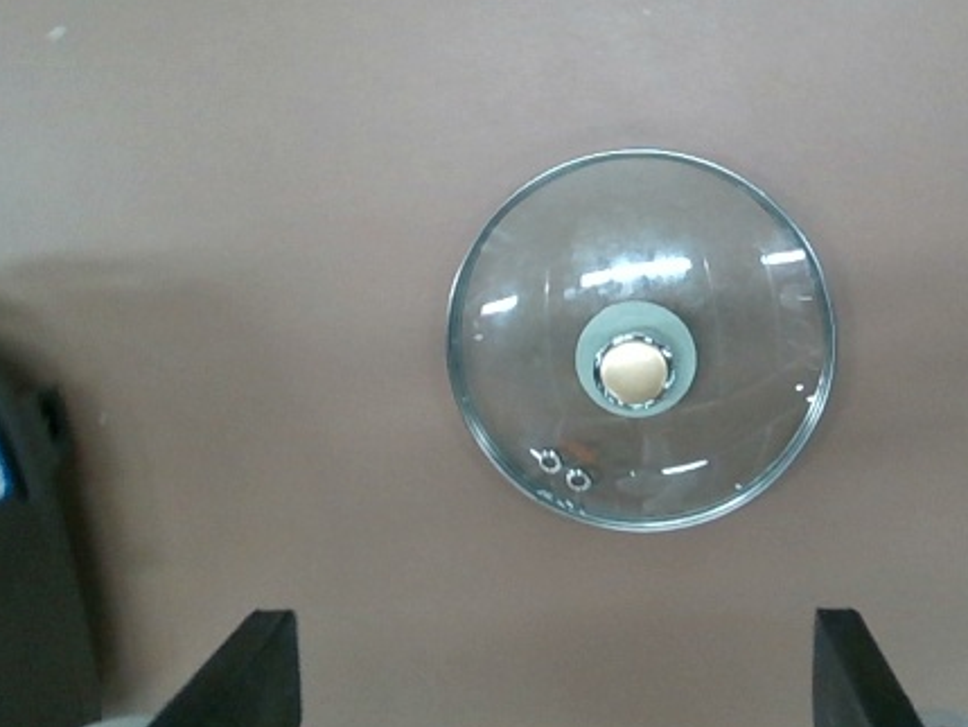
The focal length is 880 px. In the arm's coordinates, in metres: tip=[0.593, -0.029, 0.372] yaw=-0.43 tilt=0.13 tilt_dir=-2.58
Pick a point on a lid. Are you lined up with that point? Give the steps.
Lid: pixel (639, 323)
Spot straight below the gripper: (641, 279)
Error right in the image ≈ -0.001 m
Error up in the image ≈ -0.024 m
Image right, in the arm's axes = (cos(yaw), sin(yaw)) = (cos(-0.43), sin(-0.43)) = (0.909, -0.417)
Image up, in the arm's axes = (-sin(yaw), cos(yaw)) = (0.417, 0.909)
Move = error right × image right + error up × image up = -0.001 × (0.909, -0.417) + (-0.024) × (0.417, 0.909) = (-0.011, -0.021) m
Target = tip + move = (0.593, -0.029) + (-0.011, -0.021) = (0.582, -0.050) m
Length of the move = √((-0.011)² + (-0.021)²) = 0.024 m
Lined up (within 0.02 m)? 0.024 ≥ 0.02, so no
